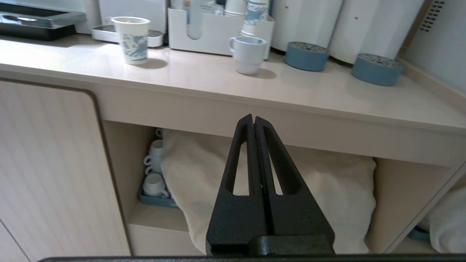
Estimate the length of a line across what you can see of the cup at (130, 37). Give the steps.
Physical size: about 10.6 cm
Edge pixels: (130, 16), (130, 64)
Size in the image = 64 - 16 = 48 px
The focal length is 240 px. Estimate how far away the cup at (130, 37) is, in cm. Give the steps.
Depth = focal length * physical size / size in the image = 240 * 10.6 / 48 = 53.0 cm
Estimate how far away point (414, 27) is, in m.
0.813
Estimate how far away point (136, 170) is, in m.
0.764
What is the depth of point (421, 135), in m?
0.487
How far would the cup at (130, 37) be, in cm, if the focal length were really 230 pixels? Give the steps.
Depth = focal length * physical size / size in the image = 230 * 10.6 / 48 = 50.8 cm
